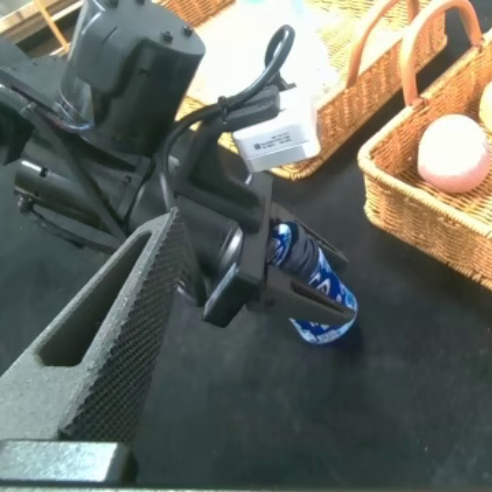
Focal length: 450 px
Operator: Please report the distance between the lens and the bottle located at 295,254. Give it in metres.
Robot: From the viewpoint of this photo, the bottle located at 295,254 is 0.286 m away.
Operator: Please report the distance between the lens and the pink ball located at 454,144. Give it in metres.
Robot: From the viewpoint of this photo, the pink ball located at 454,144 is 0.385 m away.
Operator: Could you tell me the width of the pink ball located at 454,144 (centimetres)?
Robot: The real width of the pink ball located at 454,144 is roughly 6.0 cm.
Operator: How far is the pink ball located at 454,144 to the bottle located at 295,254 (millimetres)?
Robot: The bottle located at 295,254 lies at a distance from the pink ball located at 454,144 of about 191 mm.
